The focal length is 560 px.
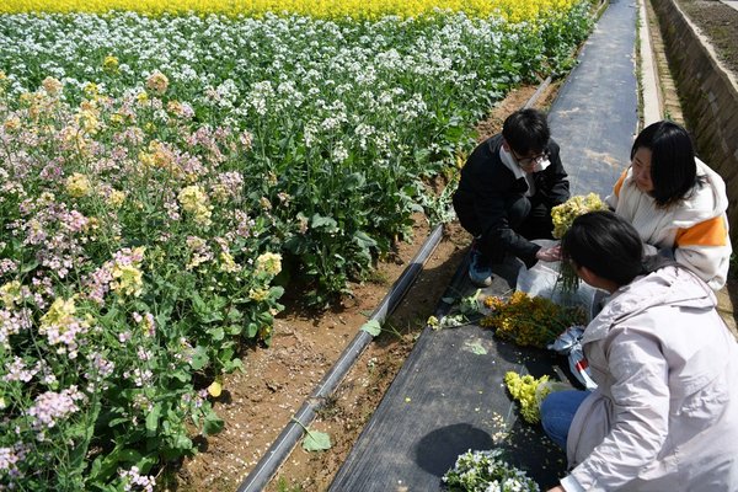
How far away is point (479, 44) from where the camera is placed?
7.93 m

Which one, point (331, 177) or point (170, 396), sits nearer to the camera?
point (170, 396)

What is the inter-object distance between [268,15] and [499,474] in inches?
327

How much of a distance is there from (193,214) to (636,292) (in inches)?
84.4

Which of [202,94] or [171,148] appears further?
[202,94]

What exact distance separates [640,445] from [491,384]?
4.65ft

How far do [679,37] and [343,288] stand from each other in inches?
623

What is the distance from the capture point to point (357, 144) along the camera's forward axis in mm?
4496

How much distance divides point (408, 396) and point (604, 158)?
4.32m

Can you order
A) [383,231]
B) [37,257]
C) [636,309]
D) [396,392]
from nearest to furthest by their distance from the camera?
[636,309], [37,257], [396,392], [383,231]

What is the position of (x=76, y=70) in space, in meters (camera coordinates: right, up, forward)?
(-3.24, 1.95, 6.20)

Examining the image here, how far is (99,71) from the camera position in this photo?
6.15 meters

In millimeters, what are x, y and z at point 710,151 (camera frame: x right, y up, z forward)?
(4503, 1241, 7363)

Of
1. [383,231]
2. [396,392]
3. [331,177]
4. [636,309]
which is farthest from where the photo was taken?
[383,231]

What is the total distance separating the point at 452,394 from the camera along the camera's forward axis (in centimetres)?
338

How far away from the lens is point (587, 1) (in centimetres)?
1583

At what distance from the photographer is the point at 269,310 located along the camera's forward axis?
12.2ft

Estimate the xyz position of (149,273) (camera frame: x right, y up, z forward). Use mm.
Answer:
(-1238, -156, 3146)

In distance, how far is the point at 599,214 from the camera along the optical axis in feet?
7.91

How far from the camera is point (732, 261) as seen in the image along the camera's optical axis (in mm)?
5359

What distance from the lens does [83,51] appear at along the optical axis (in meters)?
6.86

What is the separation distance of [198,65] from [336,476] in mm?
5099

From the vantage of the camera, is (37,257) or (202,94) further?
(202,94)
